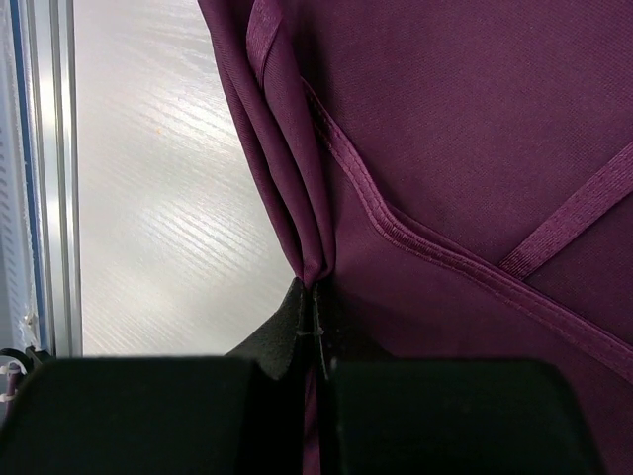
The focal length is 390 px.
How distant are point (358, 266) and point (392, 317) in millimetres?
20

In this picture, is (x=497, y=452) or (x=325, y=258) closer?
(x=497, y=452)

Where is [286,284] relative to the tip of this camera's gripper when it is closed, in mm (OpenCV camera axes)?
(-10, -1, 15)

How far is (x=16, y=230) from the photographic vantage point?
0.328 meters

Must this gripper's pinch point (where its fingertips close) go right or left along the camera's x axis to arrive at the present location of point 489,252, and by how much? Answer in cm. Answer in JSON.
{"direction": "right", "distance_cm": 5.1}

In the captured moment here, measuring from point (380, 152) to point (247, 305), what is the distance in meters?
0.098

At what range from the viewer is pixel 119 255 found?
0.242 m

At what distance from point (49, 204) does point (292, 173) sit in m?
0.234

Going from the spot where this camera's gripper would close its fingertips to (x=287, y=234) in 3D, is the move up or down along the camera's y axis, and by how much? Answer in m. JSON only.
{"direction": "up", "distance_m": 0.022}

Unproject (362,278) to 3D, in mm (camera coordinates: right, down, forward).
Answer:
(16, 14, 131)

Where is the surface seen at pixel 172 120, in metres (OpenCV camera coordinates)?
(-0.068, -0.057, 0.185)

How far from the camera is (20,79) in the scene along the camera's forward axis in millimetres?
263

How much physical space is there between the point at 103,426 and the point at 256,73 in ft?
0.369

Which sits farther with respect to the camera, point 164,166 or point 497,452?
point 164,166

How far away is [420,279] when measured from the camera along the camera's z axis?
120 mm

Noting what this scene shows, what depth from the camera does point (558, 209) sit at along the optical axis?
0.097 metres

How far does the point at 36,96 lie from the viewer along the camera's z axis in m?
0.254

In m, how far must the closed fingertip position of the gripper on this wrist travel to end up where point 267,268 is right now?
0.028

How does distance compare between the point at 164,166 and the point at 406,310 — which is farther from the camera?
the point at 164,166

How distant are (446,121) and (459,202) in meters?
0.023

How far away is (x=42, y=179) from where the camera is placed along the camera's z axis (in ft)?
0.905

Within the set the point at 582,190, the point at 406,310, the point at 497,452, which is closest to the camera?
the point at 497,452

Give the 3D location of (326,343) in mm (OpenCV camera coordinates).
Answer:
(3, 24, 90)

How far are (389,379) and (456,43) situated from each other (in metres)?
0.101

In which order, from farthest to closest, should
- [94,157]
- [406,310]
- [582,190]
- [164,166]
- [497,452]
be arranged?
[94,157]
[164,166]
[406,310]
[582,190]
[497,452]

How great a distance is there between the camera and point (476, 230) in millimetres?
110

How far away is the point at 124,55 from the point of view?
196 mm
